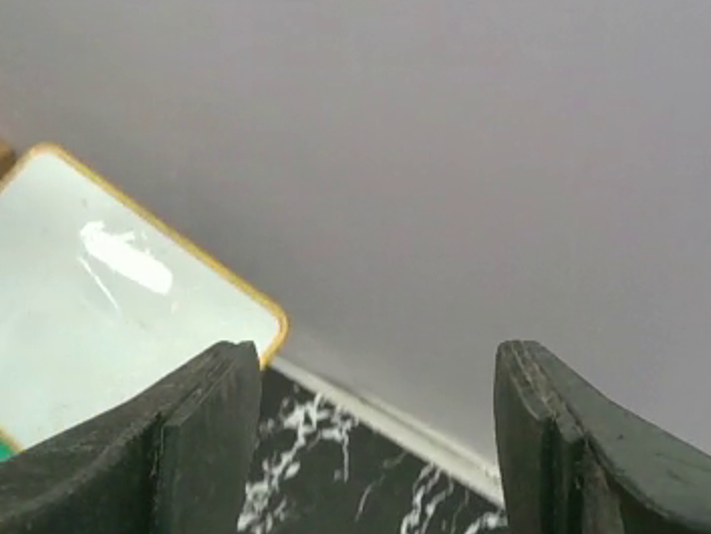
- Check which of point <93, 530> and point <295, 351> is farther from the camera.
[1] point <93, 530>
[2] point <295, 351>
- [2]
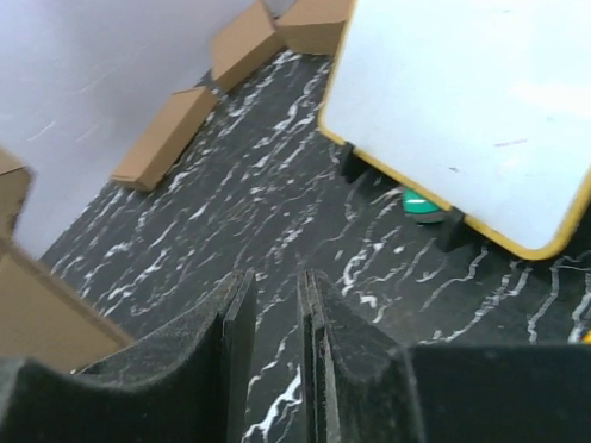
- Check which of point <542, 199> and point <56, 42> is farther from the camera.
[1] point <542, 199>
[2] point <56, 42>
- [2]
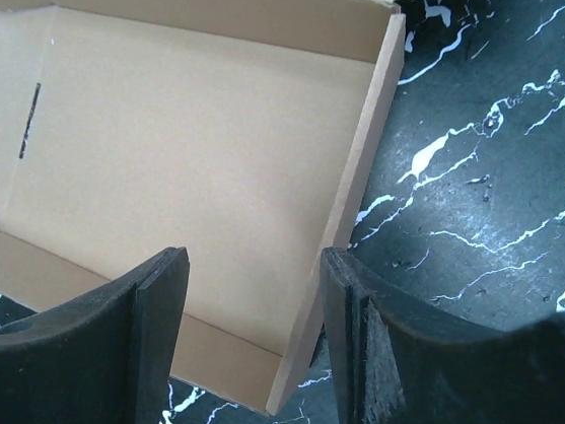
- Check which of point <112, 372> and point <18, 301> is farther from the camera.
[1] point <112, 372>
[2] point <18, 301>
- [2]
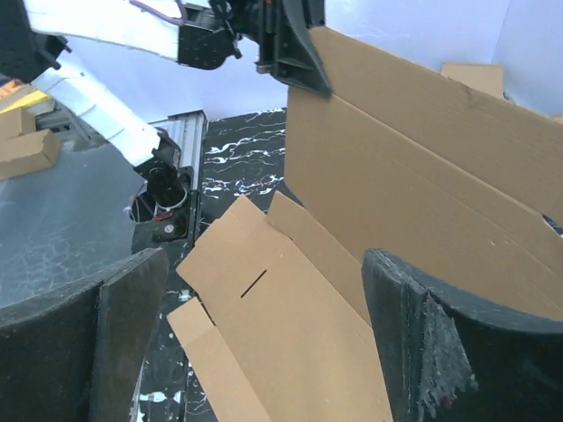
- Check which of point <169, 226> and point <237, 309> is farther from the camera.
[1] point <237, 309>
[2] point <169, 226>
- [2]
